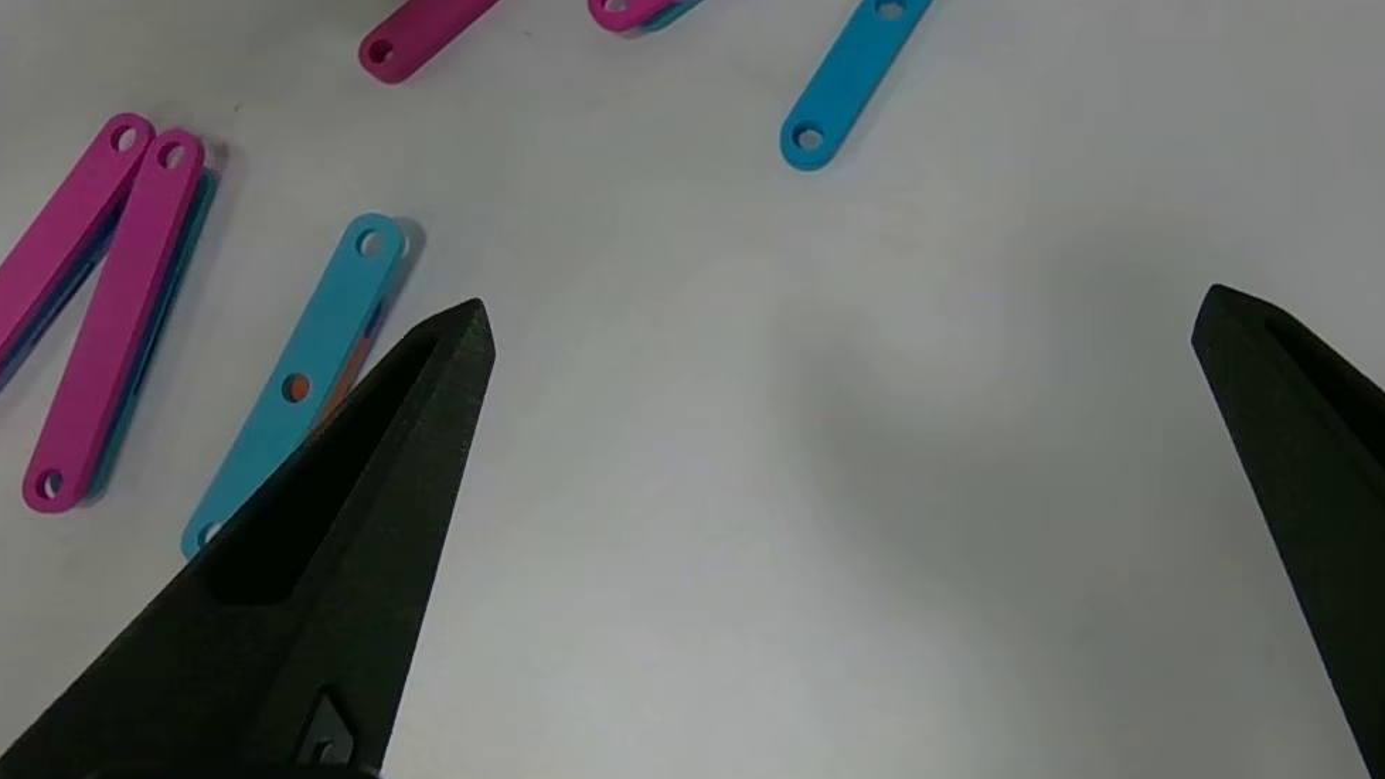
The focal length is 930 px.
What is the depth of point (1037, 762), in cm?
24.3
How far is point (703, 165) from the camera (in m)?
0.293
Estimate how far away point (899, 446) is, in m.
0.266
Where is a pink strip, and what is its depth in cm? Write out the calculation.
Position in the image: (108, 347)
Edges: (46, 511), (186, 134)
Span in the image = √((186 − 46)² + (511 − 134)²) = 402 px
Physical span ≈ 12.8 cm
Distance = focal length × physical span / span in the image = 930 × 12.8 / 402 = 29.6 cm
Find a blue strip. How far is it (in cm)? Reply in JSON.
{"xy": [826, 114], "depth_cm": 28.3}
